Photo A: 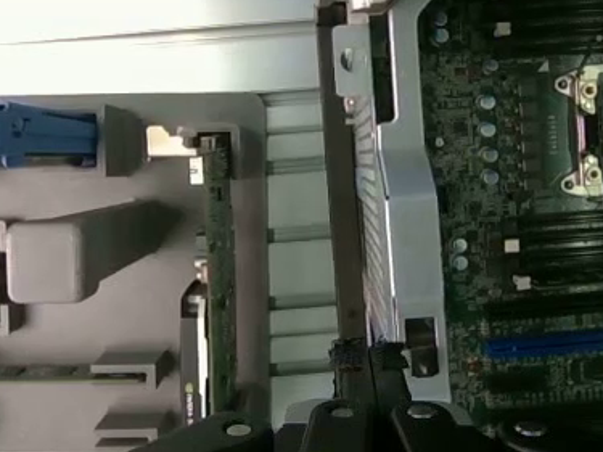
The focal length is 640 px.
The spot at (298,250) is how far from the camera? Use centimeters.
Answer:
~37.5 cm
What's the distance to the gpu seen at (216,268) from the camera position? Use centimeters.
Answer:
~30.4 cm
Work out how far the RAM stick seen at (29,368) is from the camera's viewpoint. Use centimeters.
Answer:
~37.3 cm
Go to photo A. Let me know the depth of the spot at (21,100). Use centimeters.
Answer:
~36.6 cm
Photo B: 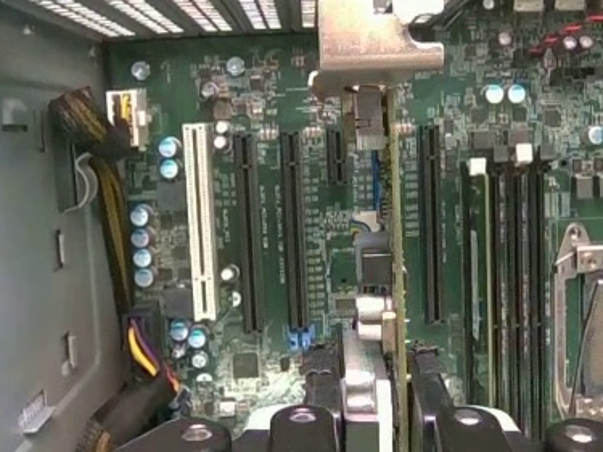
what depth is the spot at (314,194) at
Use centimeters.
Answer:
~28.6 cm
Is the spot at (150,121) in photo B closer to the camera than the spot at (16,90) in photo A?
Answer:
yes
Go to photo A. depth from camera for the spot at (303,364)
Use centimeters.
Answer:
~38.3 cm
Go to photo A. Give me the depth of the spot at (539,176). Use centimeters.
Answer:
~34.5 cm
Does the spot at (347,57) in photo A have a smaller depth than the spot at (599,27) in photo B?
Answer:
yes
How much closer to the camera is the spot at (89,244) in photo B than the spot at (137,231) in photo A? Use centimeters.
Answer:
6.9 cm
